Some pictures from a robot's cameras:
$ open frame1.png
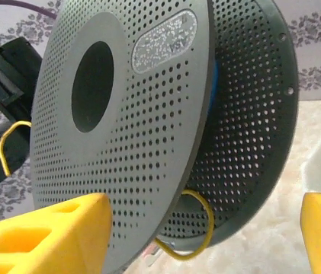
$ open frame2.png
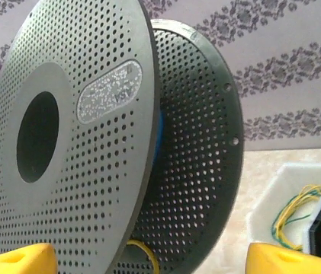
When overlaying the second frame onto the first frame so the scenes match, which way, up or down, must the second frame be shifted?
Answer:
up
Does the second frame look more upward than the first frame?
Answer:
yes
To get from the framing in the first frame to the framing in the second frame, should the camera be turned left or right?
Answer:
right
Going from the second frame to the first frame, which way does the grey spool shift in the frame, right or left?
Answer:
right
